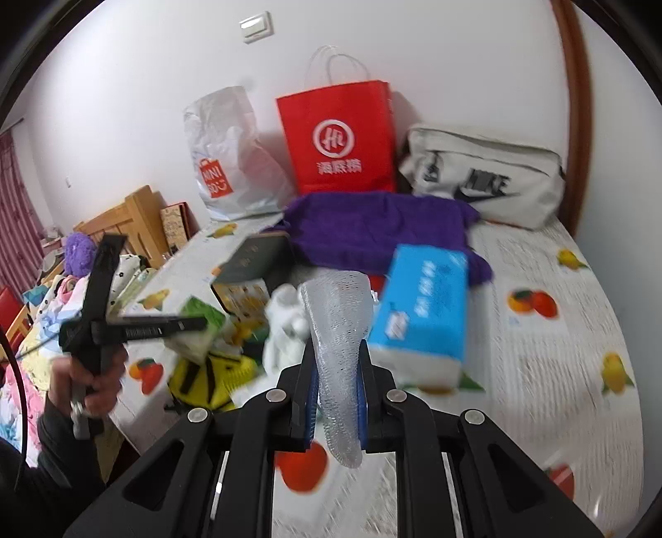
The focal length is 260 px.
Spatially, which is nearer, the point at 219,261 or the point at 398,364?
the point at 398,364

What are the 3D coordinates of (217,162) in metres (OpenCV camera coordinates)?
(-0.263, -0.262, 0.476)

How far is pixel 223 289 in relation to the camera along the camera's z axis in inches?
12.26

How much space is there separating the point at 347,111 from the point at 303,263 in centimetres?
32.0

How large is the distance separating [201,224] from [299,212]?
1.958ft

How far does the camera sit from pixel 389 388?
0.259ft

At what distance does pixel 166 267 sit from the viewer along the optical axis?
49.9 centimetres

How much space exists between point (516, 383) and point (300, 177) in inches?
22.49

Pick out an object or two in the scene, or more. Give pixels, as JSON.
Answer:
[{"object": "clear textured plastic bag", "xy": [335, 302]}]

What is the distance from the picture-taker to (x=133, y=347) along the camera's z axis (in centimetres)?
31.7

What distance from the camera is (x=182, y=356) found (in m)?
0.258

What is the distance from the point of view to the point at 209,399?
22.6 centimetres

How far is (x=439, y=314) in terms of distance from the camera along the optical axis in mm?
216

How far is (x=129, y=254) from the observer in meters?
1.072

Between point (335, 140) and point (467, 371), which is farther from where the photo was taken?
point (335, 140)

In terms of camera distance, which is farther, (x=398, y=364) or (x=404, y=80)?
(x=404, y=80)

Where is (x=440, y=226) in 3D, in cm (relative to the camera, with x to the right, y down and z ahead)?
(18.7, -9.9, 42.5)

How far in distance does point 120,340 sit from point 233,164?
17.35 inches
